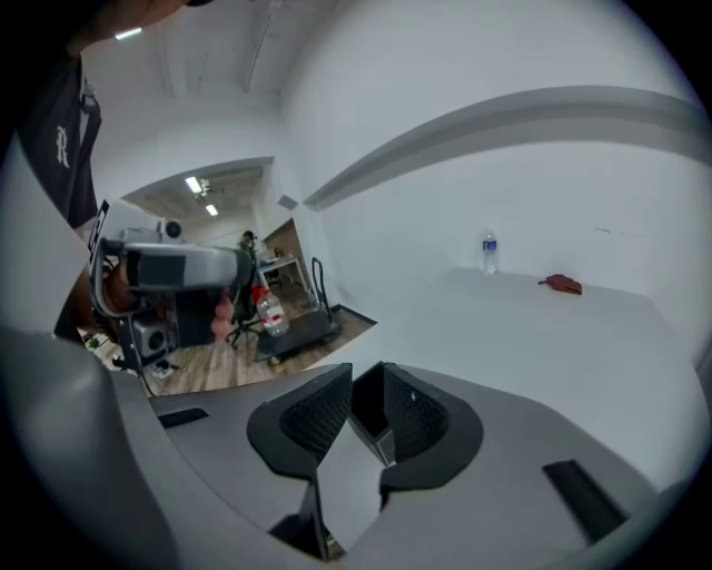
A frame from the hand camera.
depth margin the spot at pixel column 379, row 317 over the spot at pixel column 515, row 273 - 3.3 feet
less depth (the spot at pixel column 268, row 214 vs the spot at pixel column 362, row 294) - The spot at pixel column 362, row 294
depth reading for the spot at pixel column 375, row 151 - 2.5 feet
